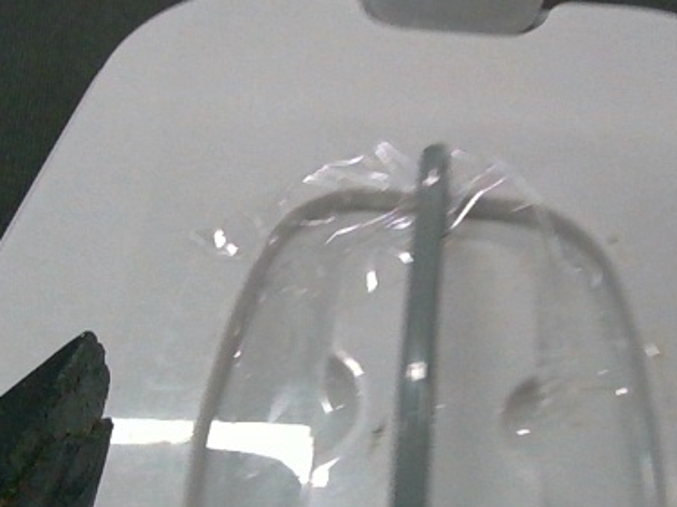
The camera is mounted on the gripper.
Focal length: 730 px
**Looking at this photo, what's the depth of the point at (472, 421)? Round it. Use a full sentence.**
The point at (472, 421) sits 17cm from the camera.

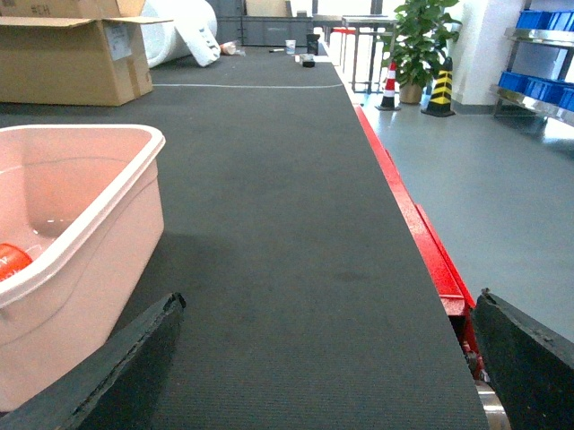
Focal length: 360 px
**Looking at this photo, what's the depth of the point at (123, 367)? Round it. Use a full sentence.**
The point at (123, 367) sits 8cm from the camera.

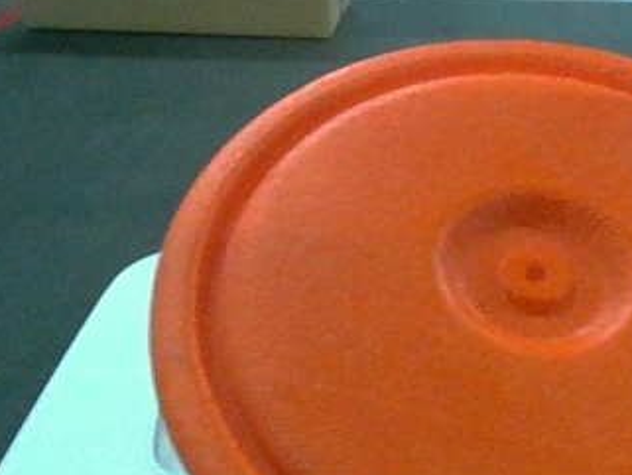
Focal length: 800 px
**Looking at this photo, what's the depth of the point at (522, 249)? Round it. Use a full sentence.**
The point at (522, 249) sits 6cm from the camera.

